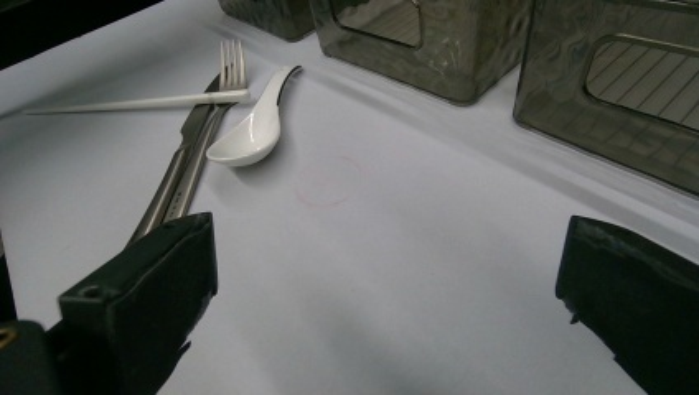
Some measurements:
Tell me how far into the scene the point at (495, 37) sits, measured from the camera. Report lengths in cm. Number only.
20.7
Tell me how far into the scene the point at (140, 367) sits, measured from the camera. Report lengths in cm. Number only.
6.2
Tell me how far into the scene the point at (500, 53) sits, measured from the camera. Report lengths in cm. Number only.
22.0
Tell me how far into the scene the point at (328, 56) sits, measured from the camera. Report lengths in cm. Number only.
30.3
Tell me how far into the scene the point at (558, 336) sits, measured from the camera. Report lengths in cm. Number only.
13.1
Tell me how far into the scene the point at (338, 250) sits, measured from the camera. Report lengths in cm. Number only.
17.5
